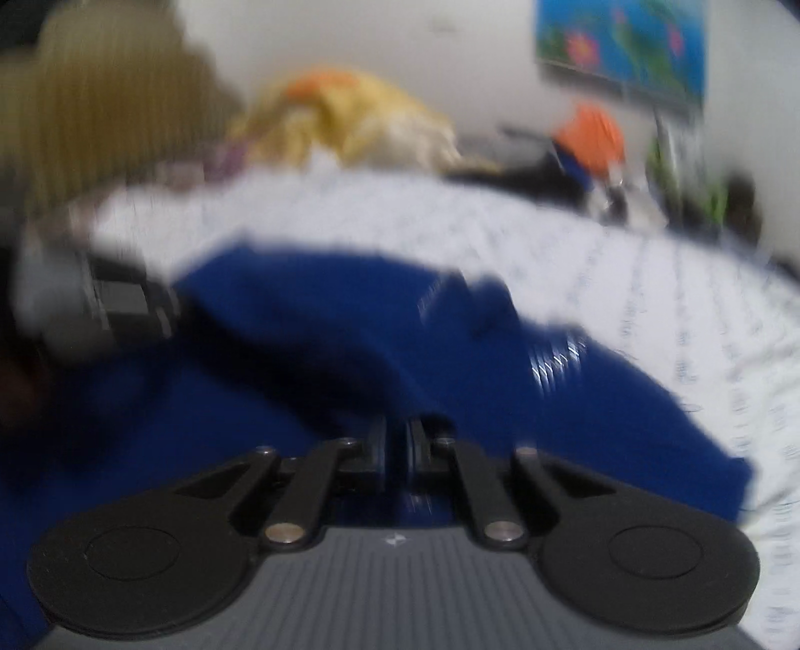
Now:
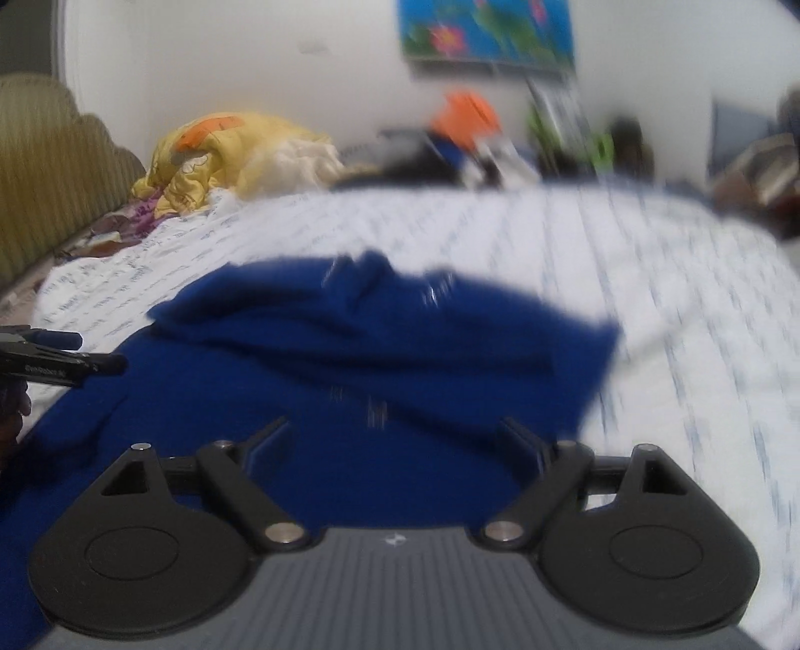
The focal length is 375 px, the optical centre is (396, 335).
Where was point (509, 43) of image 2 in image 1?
[643, 69]
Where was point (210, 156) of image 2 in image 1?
[318, 112]
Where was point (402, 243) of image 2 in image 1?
[524, 271]
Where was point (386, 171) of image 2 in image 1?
[506, 174]
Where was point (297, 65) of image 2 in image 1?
[424, 41]
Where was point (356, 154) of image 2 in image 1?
[475, 146]
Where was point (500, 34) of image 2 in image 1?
[636, 57]
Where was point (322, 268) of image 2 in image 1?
[425, 282]
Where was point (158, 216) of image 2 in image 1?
[249, 160]
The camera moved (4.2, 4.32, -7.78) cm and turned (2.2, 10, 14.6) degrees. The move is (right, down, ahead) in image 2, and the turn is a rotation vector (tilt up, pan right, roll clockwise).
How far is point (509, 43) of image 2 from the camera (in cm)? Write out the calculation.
Match in image 1: (643, 69)
Lens distortion: too large to triangulate
Depth by eye: about 176.0 cm
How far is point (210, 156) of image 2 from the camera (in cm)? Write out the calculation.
Match in image 1: (318, 112)
Lens distortion: too large to triangulate
Depth by eye: about 85.3 cm
